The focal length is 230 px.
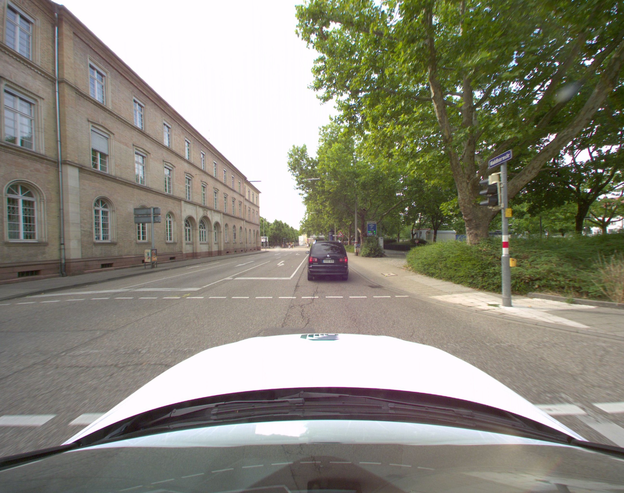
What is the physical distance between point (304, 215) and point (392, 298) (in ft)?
186

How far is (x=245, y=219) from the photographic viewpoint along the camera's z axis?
1750 inches

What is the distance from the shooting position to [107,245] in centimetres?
1448

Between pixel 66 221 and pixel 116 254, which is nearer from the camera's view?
pixel 66 221

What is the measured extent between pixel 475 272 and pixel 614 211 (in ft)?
98.0

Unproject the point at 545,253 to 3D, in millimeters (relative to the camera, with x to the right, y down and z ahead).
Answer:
(6559, 228, 6685)

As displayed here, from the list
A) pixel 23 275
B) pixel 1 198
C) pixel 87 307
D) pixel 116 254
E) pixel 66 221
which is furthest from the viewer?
pixel 116 254

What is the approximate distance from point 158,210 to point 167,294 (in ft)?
36.6

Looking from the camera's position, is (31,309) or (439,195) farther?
(439,195)

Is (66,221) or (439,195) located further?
(439,195)

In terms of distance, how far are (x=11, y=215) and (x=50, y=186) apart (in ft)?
6.92

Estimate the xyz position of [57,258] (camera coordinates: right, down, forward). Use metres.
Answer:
(-13.25, 0.69, 11.93)

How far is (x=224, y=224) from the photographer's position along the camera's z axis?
109ft

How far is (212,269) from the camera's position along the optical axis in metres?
15.0

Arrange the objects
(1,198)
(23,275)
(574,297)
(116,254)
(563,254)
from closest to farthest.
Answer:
(574,297) → (563,254) → (1,198) → (23,275) → (116,254)

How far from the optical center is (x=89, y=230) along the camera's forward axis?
1339cm

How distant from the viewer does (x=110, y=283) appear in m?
11.0

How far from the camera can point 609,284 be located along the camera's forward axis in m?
5.19

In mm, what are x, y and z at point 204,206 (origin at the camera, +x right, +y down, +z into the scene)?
(-12900, -4408, 26993)

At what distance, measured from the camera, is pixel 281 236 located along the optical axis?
257 ft

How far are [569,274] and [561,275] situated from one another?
9.4 inches

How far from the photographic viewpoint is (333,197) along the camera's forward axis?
81.2 ft

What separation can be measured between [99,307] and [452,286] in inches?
407
